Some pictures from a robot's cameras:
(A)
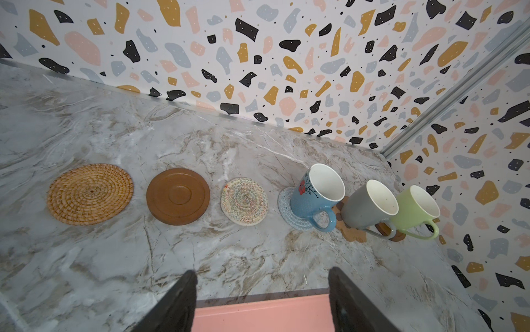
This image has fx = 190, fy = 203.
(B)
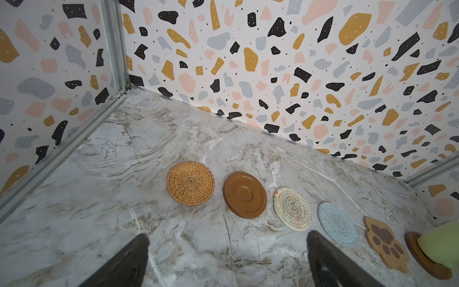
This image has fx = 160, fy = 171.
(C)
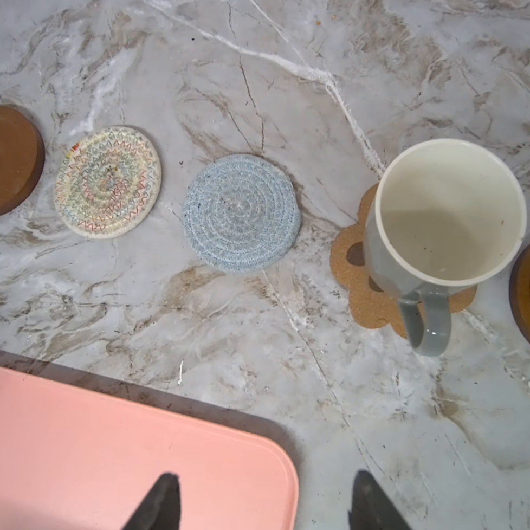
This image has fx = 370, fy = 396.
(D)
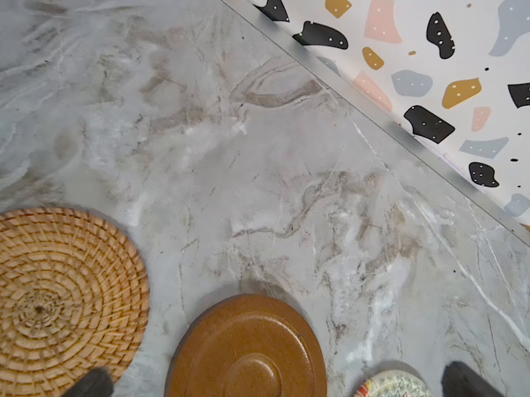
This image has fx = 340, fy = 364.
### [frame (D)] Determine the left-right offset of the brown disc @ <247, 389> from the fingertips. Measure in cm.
1.5 centimetres to the left.

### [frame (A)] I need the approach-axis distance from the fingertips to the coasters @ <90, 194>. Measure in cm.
19.8 centimetres.

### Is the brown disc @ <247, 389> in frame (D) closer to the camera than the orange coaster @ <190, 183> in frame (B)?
Yes.

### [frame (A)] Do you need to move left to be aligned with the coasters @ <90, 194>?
Yes.

